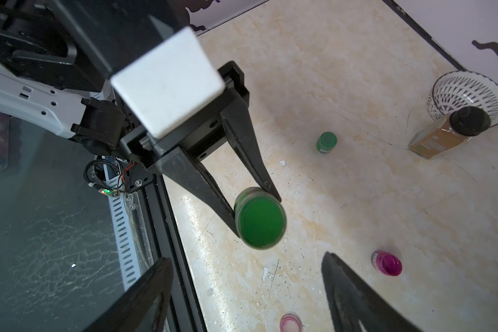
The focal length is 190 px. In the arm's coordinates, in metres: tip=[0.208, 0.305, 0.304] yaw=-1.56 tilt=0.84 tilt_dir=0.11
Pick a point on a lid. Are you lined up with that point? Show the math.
Lid: pixel (260, 222)
Where the gripper would land if it went straight down: (262, 244)
Offset right in the image ≈ 0.006 m
Offset up in the image ≈ 0.022 m
Image right, in the arm's axes = (cos(yaw), sin(yaw)) = (cos(-1.56), sin(-1.56)) = (0.011, -1.000)
Image up, in the arm's axes = (-sin(yaw), cos(yaw)) = (1.000, 0.011)
Move = offset right × image right + offset up × image up = 0.006 × (0.011, -1.000) + 0.022 × (1.000, 0.011) = (0.022, -0.006) m
New position = tip + move = (0.208, 0.305) + (0.022, -0.006) = (0.230, 0.299) m
Length of the move = √(0.022² + (-0.006)²) = 0.023 m
Lined up (within 0.02 m)? 0.023 ≥ 0.02, so no
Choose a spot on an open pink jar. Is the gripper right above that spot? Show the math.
Open pink jar: pixel (386, 263)
Where the gripper would land if it went straight down: (262, 244)
Offset right in the image ≈ 0.208 m
Offset up in the image ≈ -0.022 m
Image right, in the arm's axes = (cos(yaw), sin(yaw)) = (cos(-1.56), sin(-1.56)) = (0.011, -1.000)
Image up, in the arm's axes = (-sin(yaw), cos(yaw)) = (1.000, 0.011)
Move = offset right × image right + offset up × image up = 0.208 × (0.011, -1.000) + (-0.022) × (1.000, 0.011) = (-0.020, -0.208) m
New position = tip + move = (0.208, 0.305) + (-0.020, -0.208) = (0.188, 0.097) m
Length of the move = √((-0.020)² + (-0.208)²) = 0.209 m
Lined up (within 0.02 m)? 0.209 ≥ 0.02, so no
